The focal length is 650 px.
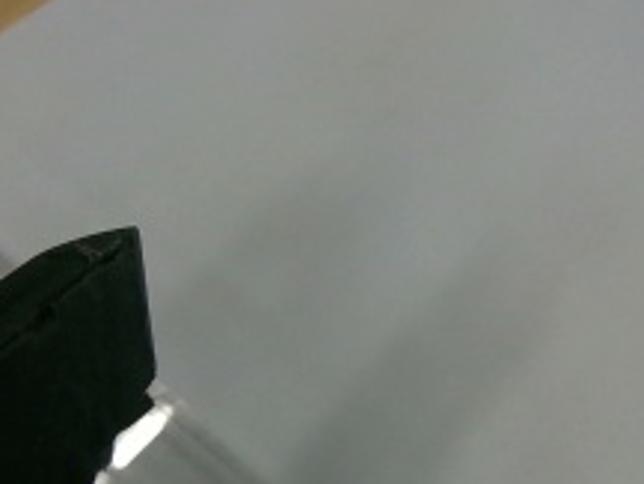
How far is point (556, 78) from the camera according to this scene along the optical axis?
1.026 ft

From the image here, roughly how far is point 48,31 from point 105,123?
2.61 inches

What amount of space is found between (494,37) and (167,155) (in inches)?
6.85

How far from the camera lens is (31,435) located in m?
0.07

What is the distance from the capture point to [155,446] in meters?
0.24

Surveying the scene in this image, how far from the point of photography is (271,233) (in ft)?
0.91

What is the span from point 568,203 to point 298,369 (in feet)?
0.46

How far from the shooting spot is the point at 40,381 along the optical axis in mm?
70

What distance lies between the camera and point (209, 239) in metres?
0.28

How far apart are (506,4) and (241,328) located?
0.728 feet

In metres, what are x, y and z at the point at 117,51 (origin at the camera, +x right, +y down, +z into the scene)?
(-0.098, -0.093, 0.327)

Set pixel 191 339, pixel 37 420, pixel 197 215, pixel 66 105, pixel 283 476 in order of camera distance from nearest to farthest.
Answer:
pixel 37 420, pixel 283 476, pixel 191 339, pixel 197 215, pixel 66 105

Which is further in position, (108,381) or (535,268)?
(535,268)

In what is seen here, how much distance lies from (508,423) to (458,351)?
0.03 m

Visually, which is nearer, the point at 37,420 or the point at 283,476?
the point at 37,420

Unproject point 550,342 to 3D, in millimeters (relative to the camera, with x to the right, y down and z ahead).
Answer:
(92, 41, 251)

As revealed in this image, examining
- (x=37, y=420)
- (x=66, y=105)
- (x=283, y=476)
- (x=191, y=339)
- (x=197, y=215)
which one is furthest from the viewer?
(x=66, y=105)

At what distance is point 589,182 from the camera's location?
0.933 ft

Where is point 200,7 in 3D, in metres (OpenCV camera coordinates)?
(-0.061, -0.120, 0.339)

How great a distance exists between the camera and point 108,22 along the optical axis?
336 millimetres

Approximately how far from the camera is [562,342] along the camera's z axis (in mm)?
251

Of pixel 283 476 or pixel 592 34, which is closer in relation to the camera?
pixel 283 476
